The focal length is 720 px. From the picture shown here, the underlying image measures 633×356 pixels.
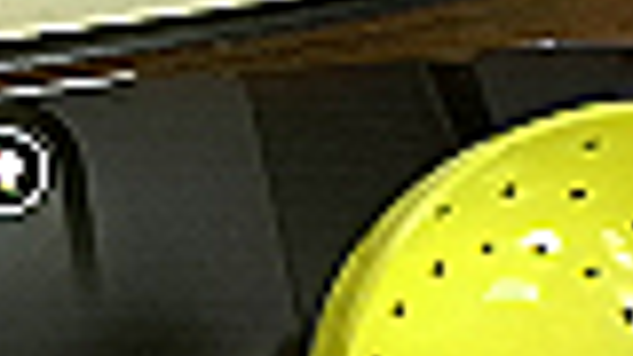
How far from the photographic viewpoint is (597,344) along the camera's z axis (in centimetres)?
17.1

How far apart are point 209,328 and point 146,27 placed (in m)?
0.44

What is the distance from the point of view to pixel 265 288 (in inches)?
19.08

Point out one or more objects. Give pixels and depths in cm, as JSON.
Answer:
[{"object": "yellow bowl", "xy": [597, 288], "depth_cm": 17.4}]

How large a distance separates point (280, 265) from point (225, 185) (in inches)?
2.55

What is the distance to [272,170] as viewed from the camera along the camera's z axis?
558mm

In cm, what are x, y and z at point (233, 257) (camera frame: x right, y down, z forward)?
(-5.6, 5.3, 48.2)

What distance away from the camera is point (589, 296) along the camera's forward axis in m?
0.17

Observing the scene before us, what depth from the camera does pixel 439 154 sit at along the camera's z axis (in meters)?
0.62

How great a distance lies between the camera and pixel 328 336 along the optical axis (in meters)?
0.14

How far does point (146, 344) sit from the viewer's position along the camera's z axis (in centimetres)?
44.7

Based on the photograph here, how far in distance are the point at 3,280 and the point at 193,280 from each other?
12.0 cm

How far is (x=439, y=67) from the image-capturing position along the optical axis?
2.112 ft

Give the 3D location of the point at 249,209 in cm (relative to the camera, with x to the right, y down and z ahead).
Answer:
(-4.7, 2.1, 49.4)

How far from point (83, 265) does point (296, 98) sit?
0.758ft
